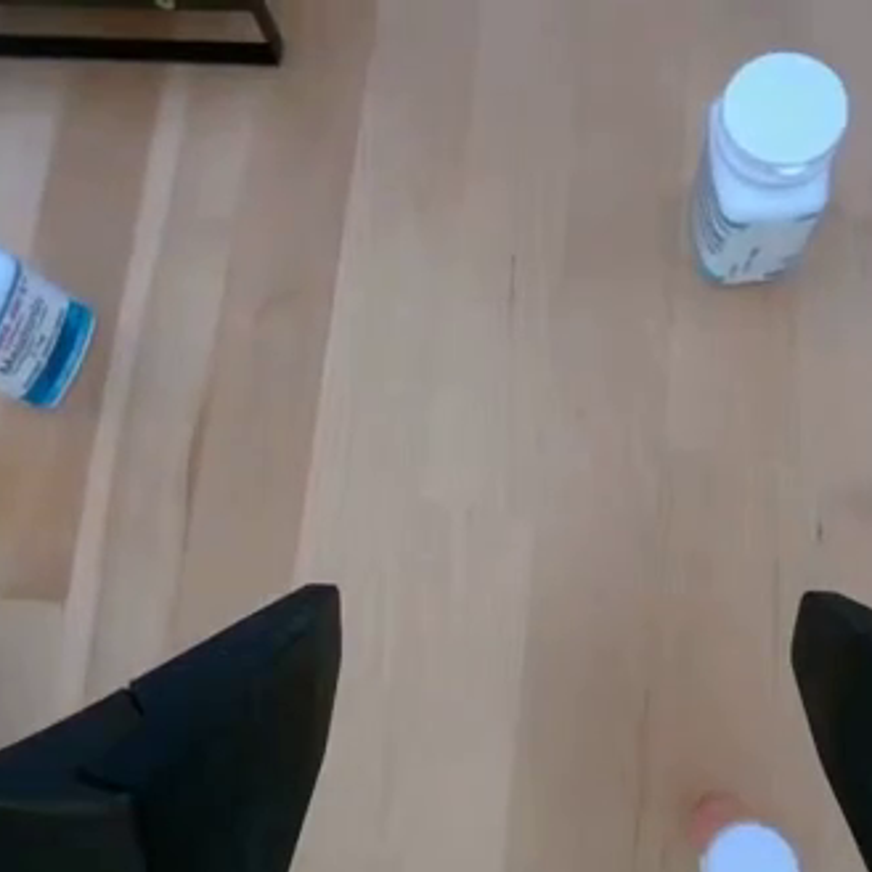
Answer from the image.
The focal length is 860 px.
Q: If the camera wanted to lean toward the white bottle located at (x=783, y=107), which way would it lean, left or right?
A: right
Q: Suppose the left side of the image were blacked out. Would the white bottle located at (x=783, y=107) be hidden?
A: no
